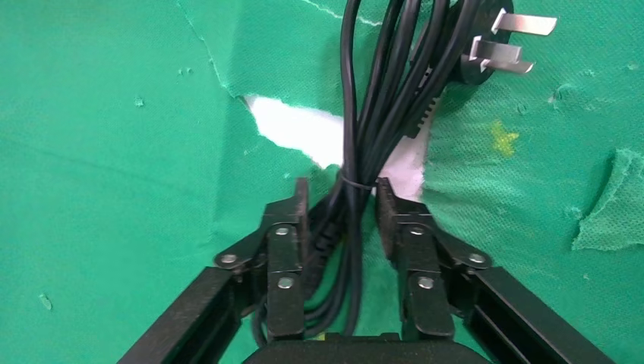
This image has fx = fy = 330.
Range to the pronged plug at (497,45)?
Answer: The picture puts the pronged plug at (497,45) at a depth of 12.8 cm.
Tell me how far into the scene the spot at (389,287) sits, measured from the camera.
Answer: The spot at (389,287) lies at roughly 18.1 cm from the camera.
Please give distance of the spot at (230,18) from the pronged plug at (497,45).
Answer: A straight line from the spot at (230,18) to the pronged plug at (497,45) would be 13.4 cm long.
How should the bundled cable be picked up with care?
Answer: Grasp the bundle gently around its middle, where it is tied, and lift it without tugging on any single strand.
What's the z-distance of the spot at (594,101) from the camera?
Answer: The camera is separated from the spot at (594,101) by 14.5 cm.
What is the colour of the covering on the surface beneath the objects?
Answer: The covering is green.
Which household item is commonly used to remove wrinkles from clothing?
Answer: A clothes iron.
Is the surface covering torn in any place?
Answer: Yes, it is torn.
